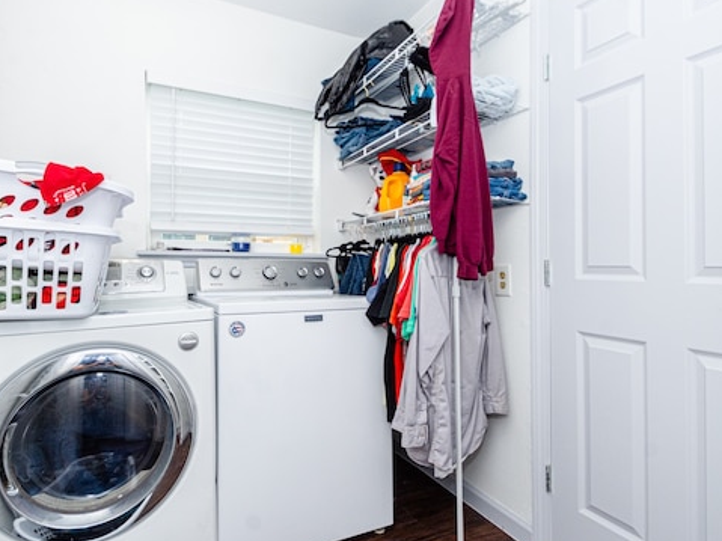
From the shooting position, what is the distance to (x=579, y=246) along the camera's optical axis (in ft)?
5.07

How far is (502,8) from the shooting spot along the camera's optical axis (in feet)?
5.49

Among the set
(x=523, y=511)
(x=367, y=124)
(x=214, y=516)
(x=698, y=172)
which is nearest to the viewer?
(x=698, y=172)

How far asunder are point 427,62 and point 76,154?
5.39 ft

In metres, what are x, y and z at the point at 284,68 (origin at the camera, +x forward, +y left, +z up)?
(2.38, 0.44, 1.14)

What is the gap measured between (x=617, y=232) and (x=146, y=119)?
210cm

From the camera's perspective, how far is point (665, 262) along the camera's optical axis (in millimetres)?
1302

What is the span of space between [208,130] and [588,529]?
2.37m

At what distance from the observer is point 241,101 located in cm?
231

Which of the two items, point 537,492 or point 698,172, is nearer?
point 698,172

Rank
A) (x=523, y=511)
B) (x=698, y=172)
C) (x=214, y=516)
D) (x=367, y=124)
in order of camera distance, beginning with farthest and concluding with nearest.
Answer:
(x=367, y=124), (x=523, y=511), (x=214, y=516), (x=698, y=172)

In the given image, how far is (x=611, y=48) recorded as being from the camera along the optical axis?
142 centimetres

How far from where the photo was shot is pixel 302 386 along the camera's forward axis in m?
1.61

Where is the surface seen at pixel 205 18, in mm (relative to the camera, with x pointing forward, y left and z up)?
(2174, 809, 1307)

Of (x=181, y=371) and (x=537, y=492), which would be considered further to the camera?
(x=537, y=492)

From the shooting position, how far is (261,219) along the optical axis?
7.81 feet

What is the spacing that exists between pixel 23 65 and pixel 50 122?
0.26m

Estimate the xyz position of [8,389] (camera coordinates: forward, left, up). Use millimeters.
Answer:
(1172, 972, -326)

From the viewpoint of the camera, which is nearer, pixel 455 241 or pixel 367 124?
pixel 455 241

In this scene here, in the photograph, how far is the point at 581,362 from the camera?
156cm

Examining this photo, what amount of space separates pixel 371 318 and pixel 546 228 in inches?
29.4

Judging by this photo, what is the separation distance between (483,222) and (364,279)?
27.8 inches

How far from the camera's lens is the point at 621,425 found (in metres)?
1.44
